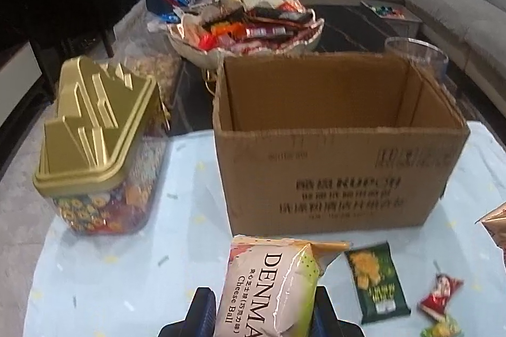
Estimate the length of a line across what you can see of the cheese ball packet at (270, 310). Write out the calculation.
Physical span ≈ 3.0 cm
Edge pixels: (220, 301), (311, 318)
Apparent span = √((311 - 220)² + (318 - 301)²) = 93 px
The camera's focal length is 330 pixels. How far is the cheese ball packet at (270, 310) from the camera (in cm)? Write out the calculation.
Depth = focal length × physical span / apparent span = 330 × 3.0 / 93 = 10.6 cm
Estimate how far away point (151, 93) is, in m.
0.398
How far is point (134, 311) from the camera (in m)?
0.316
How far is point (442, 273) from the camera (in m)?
0.322
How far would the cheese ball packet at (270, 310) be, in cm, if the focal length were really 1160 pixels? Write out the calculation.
Depth = focal length × physical span / apparent span = 1160 × 3.0 / 93 = 37.4 cm
